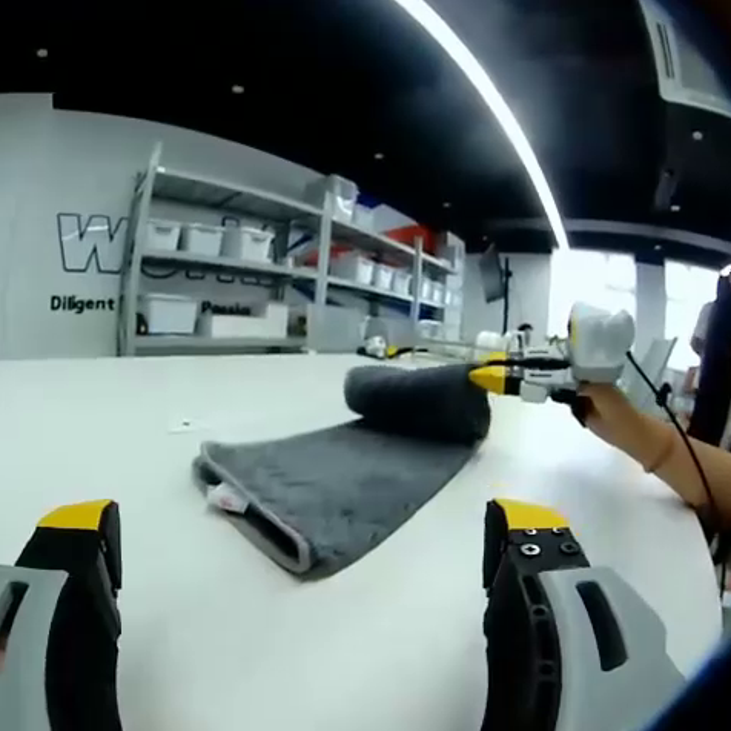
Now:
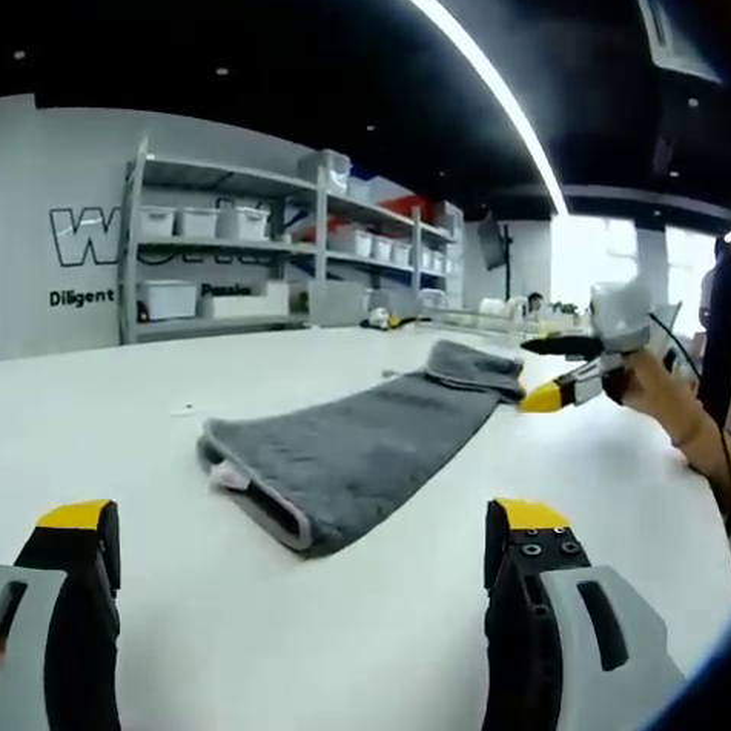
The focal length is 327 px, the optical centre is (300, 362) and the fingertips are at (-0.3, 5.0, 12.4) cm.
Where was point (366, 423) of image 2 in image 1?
[360, 450]
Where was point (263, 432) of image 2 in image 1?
[259, 455]
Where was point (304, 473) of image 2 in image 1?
[301, 497]
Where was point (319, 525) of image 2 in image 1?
[318, 549]
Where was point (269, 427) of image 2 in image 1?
[265, 451]
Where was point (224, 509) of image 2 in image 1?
[222, 530]
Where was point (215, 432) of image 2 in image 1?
[212, 454]
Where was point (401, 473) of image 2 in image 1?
[395, 501]
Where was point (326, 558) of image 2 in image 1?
[322, 581]
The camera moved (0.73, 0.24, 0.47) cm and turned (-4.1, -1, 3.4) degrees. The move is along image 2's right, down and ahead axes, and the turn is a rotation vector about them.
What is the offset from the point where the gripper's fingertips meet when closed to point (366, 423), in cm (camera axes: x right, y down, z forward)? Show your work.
Same point in image 1: (360, 450)
Lens distortion: small
Without the rotation = (360, 450) rotated by (4.1, 1, -3.4) degrees = (369, 422)
Parallax in x = 369 - 366 = 3 px, too small to triangulate
Depth by eye ≈ 32.1 cm
Right of the camera ≈ 6.7 cm
Down from the camera ≈ 6.1 cm
Offset = (right, down, depth) - fingertips = (6.7, 6.1, 32.1) - (-0.3, 5.0, 12.4) = (7.0, 1.1, 19.7) cm
Is that point where the fingertips would close? no
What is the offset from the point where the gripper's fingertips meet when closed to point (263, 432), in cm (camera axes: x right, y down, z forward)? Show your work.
Same point in image 1: (259, 455)
Lens distortion: small
Without the rotation = (259, 455) rotated by (4.1, 1, -3.4) degrees = (270, 432)
Parallax in x = 270 - 263 = 7 px, too small to triangulate
Depth by eye ≈ 28.4 cm
Right of the camera = (x - centre x) × depth / focal length = (263 - 300) × 28.4 / 327 = -3.2 cm
Down from the camera = (y - centre y) × depth / focal length = (432 - 362) × 28.4 / 327 = 6.1 cm
Offset = (right, down, depth) - fingertips = (-3.2, 6.1, 28.4) - (-0.3, 5.0, 12.4) = (-2.9, 1.1, 16.0) cm
Is that point where the fingertips would close? no
